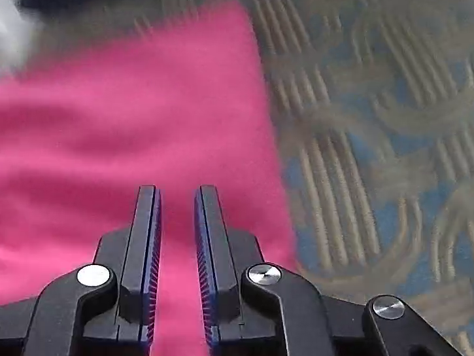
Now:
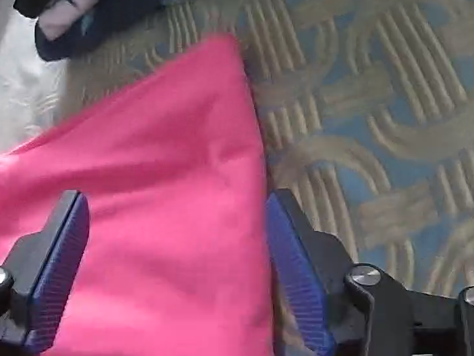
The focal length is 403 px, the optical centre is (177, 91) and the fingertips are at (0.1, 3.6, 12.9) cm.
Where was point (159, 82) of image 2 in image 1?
[160, 41]
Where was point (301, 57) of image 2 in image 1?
[307, 40]
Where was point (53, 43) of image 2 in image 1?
out of view
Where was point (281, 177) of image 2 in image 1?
[290, 137]
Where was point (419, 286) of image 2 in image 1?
[429, 236]
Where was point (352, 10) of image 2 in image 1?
[355, 11]
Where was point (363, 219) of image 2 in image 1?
[374, 177]
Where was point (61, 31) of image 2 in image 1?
out of view
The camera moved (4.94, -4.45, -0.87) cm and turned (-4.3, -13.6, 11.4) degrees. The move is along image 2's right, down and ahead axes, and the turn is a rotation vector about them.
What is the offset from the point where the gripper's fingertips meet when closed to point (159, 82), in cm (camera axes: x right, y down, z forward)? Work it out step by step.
In image 1: (160, 41)
Lens distortion: small
With the camera's turn undone = (160, 41) rotated by (4.3, 13.6, -11.4) degrees = (243, 4)
Disparity in x = 243 - 159 = 84 px
Pixels from centre = 243 - 177 = 66 px
Depth = (focal length * move right - pixels from centre * move ahead) / disparity = (403 * 4.94 - 66 * (-0.87)) / 84 = (1990.82 - (-57.42)) / 84 = 2048.24 / 84 = 24.4 cm
Right of the camera = (x - centre x) * depth / focal length = (159 - 177) * 24.4 / 403 = -1.1 cm
Down from the camera = (y - centre y) * depth / focal length = (82 - 91) * 24.4 / 403 = -0.5 cm
From the fingertips = (right, down, depth) - fingertips = (-1.1, -0.5, 24.4) - (0.1, 3.6, 12.9) = (-1.2, -4.1, 11.5) cm
Between the fingers? no
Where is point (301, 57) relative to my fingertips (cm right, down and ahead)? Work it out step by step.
In image 1: (307, 40)
Lens distortion: small
With the camera's turn undone = (307, 40) rotated by (4.3, 13.6, -11.4) degrees = (408, -37)
Disparity in x = 408 - 301 = 107 px
Pixels from centre = 408 - 177 = 231 px
Depth = (focal length * move right - pixels from centre * move ahead) / disparity = (403 * 4.94 - 231 * (-0.87)) / 107 = (1990.82 - (-200.97)) / 107 = 2191.79 / 107 = 20.5 cm
Right of the camera ~ 6.5 cm
Down from the camera ~ -1.8 cm
From the fingertips = (right, down, depth) - fingertips = (6.5, -1.8, 20.5) - (0.1, 3.6, 12.9) = (6.4, -5.4, 7.6) cm
Between the fingers? no
